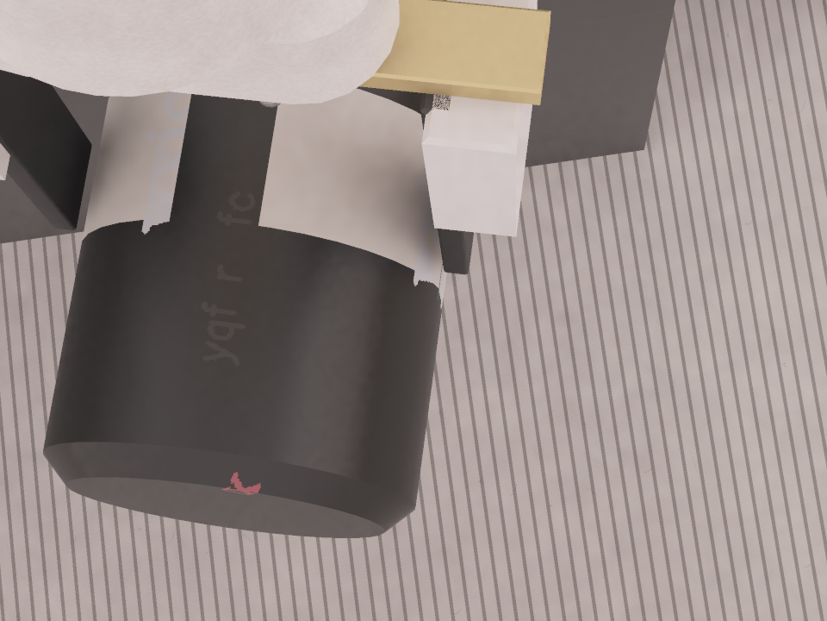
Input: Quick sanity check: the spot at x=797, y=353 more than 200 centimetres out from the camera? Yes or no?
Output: no
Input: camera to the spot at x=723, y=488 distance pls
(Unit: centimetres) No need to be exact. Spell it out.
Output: one hundred twenty-eight centimetres
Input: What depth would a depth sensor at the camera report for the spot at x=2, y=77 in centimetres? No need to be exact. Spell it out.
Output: thirty-three centimetres
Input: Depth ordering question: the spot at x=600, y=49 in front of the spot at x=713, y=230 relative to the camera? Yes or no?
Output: yes
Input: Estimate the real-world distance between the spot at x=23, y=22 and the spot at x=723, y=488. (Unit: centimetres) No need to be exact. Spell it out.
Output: one hundred ten centimetres
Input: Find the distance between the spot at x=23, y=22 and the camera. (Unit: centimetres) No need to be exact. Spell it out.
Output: twenty-three centimetres
